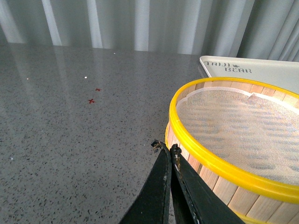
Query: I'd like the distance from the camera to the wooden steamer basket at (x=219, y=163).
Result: 167 millimeters
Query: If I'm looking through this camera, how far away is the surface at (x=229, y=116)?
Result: 291 millimeters
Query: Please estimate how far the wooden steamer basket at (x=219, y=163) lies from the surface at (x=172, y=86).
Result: 291 millimeters
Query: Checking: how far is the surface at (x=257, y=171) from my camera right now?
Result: 206 millimeters
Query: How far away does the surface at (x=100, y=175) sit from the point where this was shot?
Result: 224 millimeters
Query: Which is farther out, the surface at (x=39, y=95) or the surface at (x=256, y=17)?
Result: the surface at (x=256, y=17)
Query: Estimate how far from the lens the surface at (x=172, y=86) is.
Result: 436 millimeters
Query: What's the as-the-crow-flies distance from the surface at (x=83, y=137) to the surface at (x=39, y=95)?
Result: 171 millimeters
